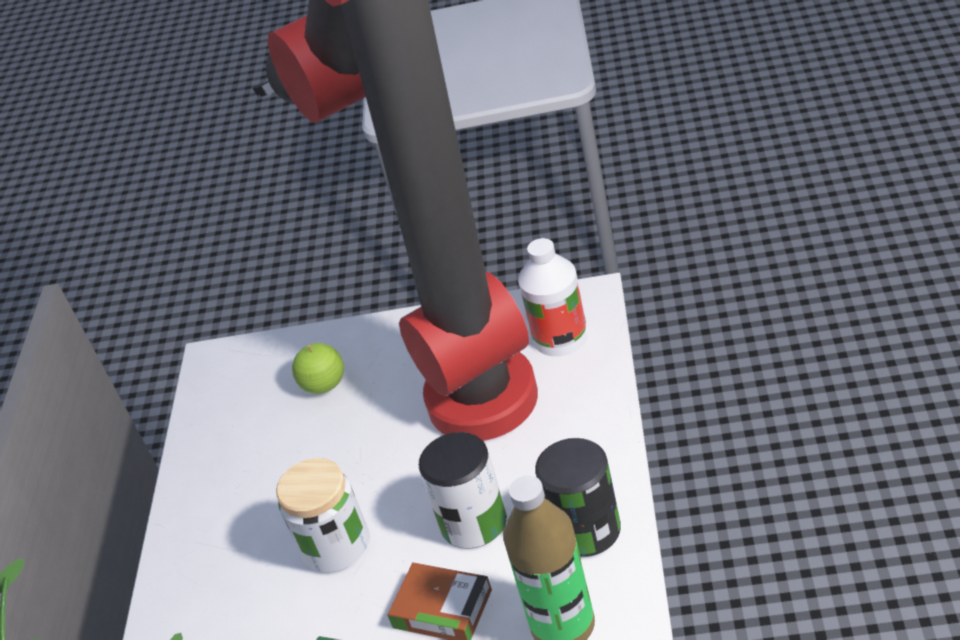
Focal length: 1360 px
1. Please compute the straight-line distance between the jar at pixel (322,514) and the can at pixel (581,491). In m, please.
About 0.27 meters.
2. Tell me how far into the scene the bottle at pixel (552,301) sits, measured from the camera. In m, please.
About 1.58 meters.
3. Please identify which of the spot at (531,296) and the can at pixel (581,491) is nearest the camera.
The can at pixel (581,491).
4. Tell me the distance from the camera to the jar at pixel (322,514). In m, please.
About 1.40 meters.
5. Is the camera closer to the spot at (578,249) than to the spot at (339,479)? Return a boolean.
False
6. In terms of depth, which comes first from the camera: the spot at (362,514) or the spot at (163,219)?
The spot at (362,514).
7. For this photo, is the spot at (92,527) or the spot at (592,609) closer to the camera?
The spot at (592,609).
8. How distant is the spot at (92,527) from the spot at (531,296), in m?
About 0.64 meters.
